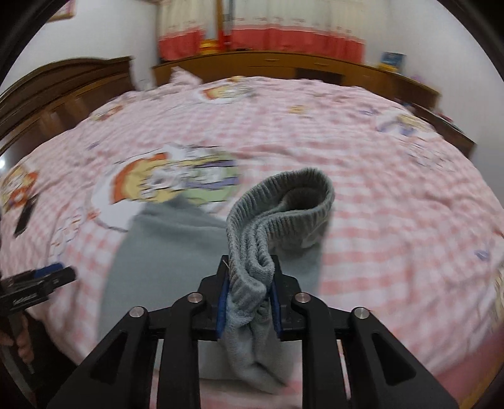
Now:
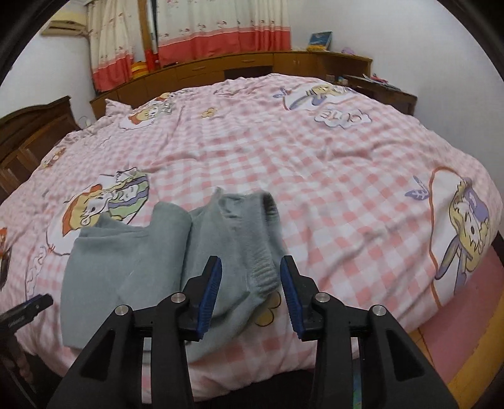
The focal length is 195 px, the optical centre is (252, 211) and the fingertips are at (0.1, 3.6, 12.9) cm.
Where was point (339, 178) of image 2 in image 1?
[431, 222]
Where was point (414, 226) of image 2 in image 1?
[476, 283]
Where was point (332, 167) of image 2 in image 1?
[424, 208]
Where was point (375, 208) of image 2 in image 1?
[454, 259]
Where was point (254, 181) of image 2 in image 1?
[360, 203]
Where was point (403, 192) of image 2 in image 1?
[473, 250]
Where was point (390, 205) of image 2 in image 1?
[463, 260]
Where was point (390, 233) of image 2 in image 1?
[461, 286]
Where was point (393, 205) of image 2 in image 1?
[465, 260]
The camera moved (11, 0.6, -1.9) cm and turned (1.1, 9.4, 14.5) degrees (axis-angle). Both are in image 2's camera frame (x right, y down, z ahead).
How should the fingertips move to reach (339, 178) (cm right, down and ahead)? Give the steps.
In image 1: (431, 222)
Lens distortion: too large to triangulate
Estimated depth ~ 28.5 cm
Right of the camera ~ 13.8 cm
Down from the camera ~ -5.3 cm
From the fingertips = (right, down, depth) - fingertips = (13.8, -5.3, 28.5) - (0.1, 3.6, 12.9) = (13.7, -8.9, 15.6) cm
Between the fingers? no
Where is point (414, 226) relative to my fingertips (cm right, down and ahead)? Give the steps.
In image 1: (476, 283)
Lens distortion: too large to triangulate
Estimated depth ~ 18.4 cm
Right of the camera ~ 20.7 cm
Down from the camera ~ 1.9 cm
From the fingertips = (right, down, depth) - fingertips = (20.7, 1.9, 18.4) - (0.1, 3.6, 12.9) = (20.6, -1.7, 5.5) cm
Between the fingers? no
